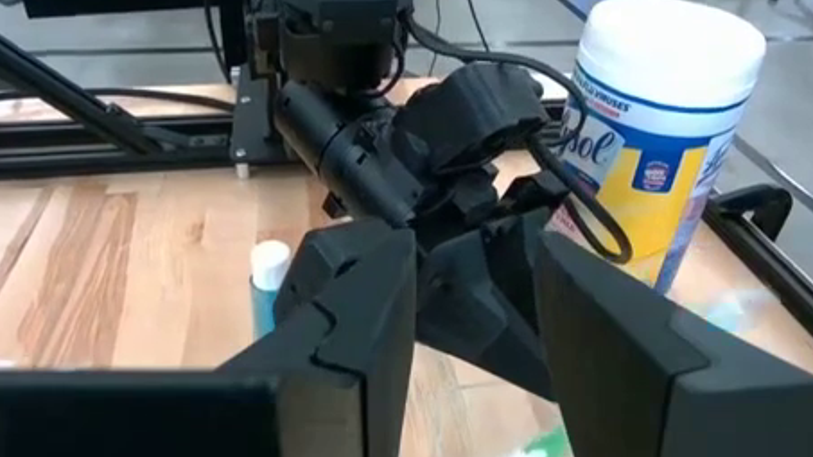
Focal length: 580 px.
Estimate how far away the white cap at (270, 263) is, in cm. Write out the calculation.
Actual span ~ 2.8 cm
Endpoints: (270, 241), (270, 289)
Span in pixels = 289 - 241 = 48 px
Distance = focal length * actual span / span in pixels = 580 * 2.8 / 48 = 33.8 cm
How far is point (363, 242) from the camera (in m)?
0.212
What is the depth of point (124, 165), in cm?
54.0
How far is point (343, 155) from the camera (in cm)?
28.4
